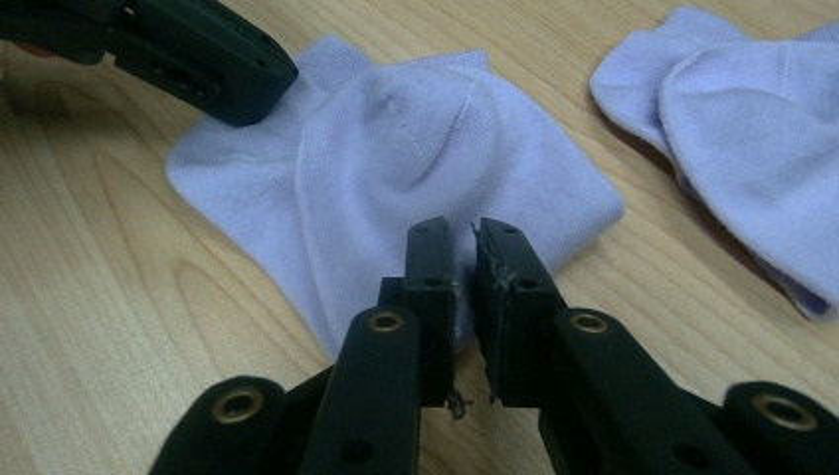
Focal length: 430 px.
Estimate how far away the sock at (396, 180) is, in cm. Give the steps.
Actual size ≈ 7.7 cm
Edges: (281, 286), (503, 83)
Size in the image = sqrt((503 - 281)^2 + (286 - 83)^2) = 301 px
Distance from the camera = focal length * actual size / size in the image = 430 * 7.7 / 301 = 11.0 cm
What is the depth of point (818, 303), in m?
0.114
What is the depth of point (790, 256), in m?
0.109
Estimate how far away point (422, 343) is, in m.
0.073
